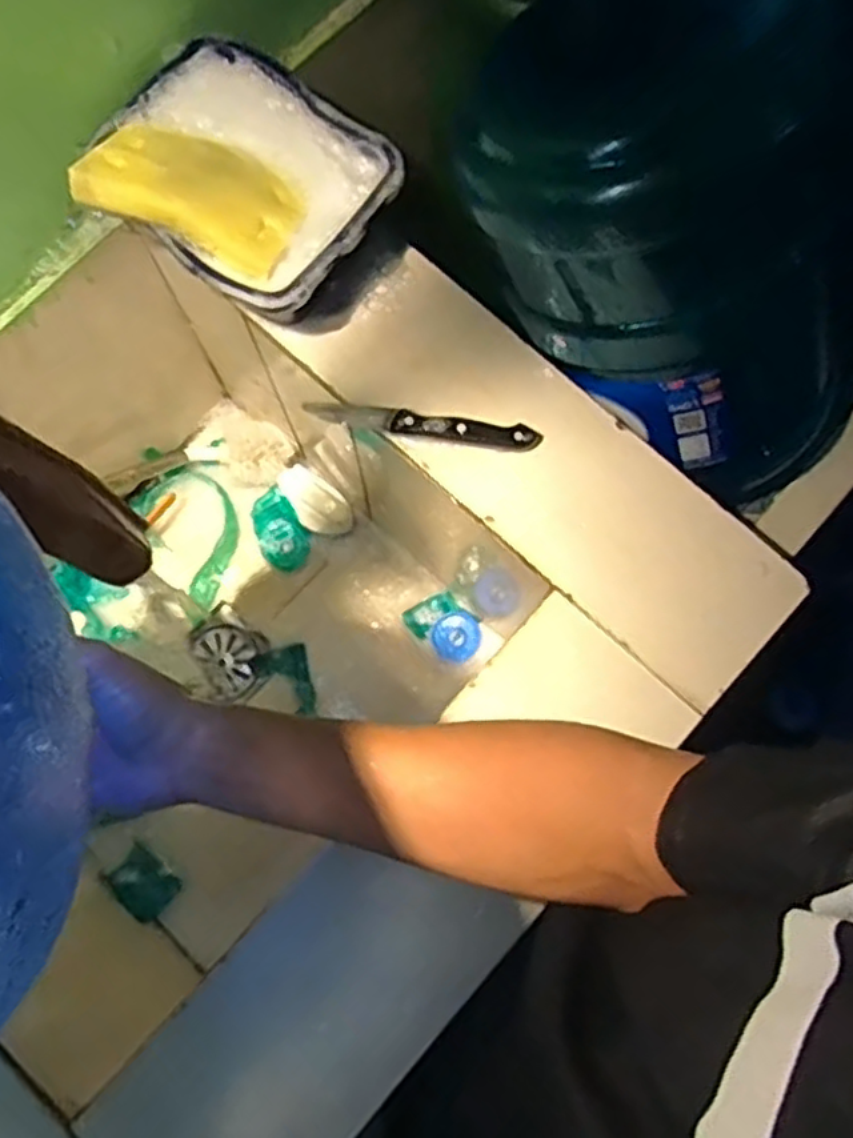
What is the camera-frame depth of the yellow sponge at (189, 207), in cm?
59.0
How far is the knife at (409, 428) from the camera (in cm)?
64.5
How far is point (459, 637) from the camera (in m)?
0.970
